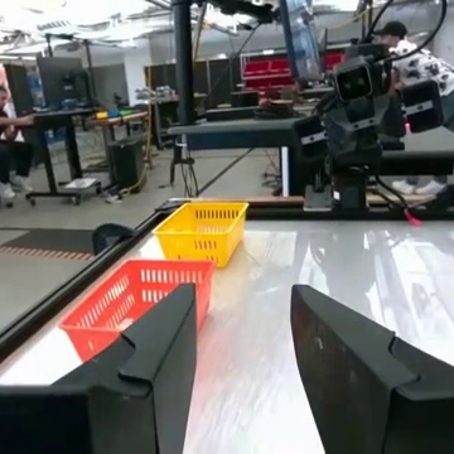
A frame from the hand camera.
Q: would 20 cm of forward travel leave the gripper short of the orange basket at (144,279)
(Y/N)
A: Y
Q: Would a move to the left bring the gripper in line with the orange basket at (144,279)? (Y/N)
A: Y
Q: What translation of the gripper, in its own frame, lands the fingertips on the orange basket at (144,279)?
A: left 8.7 cm / down 16.4 cm / forward 34.0 cm
